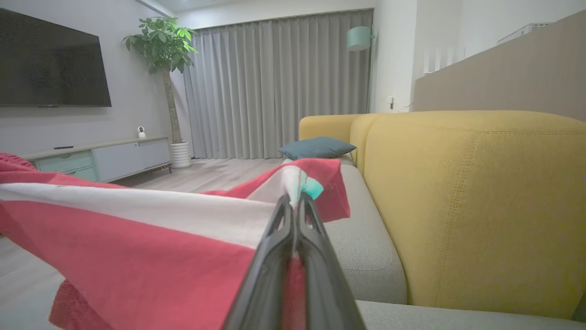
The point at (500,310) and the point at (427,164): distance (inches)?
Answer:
Just about 13 in.
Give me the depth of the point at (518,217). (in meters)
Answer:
Close to 0.37 m.
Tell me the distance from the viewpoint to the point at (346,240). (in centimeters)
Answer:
Roughly 60 cm from the viewpoint.
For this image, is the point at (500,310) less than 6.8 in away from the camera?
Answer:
no
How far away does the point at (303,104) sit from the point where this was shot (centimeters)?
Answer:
About 360 cm from the camera.
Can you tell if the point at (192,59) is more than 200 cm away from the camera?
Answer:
yes
